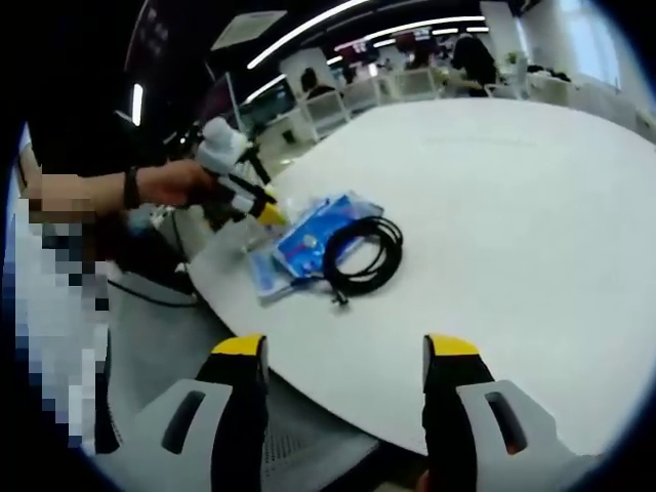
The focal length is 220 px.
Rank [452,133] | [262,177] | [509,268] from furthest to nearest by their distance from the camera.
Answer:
[262,177] > [452,133] > [509,268]

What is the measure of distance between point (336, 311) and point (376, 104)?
318.6cm

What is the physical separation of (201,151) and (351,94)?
9.786 ft

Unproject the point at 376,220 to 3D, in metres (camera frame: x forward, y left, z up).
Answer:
(0.288, -0.052, 0.027)

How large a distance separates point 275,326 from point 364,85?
129.98 inches

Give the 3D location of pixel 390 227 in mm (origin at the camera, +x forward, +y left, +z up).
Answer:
(273, -67, 18)

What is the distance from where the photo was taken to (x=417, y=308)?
7.84 inches

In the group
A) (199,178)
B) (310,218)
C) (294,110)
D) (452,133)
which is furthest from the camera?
(294,110)

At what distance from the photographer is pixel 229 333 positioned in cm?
27.8

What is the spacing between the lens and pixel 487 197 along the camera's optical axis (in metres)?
0.264

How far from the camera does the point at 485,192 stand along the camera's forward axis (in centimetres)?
27.3

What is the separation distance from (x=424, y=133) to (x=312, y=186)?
34.5cm

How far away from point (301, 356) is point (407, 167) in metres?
0.382

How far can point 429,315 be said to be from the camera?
0.188 m

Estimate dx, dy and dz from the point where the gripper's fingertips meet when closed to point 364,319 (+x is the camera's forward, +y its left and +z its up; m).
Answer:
(0.086, -0.016, -0.026)

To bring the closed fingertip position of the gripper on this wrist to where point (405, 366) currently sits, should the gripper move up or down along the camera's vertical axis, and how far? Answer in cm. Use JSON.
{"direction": "down", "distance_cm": 5.5}

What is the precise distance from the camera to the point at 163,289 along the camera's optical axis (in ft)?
1.041

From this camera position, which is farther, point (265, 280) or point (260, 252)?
point (260, 252)

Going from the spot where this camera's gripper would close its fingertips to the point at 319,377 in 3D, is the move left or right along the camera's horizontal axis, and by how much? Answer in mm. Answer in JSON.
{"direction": "left", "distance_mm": 29}

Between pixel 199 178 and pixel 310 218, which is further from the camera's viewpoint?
pixel 310 218

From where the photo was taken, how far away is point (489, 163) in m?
0.319

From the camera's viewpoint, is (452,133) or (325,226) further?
(452,133)

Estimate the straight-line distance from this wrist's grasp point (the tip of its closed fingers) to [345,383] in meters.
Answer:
0.086

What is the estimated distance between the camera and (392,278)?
0.238 metres

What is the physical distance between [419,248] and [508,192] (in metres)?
0.183

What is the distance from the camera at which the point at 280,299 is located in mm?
276

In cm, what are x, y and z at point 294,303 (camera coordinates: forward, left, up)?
(26.3, 5.4, -8.0)
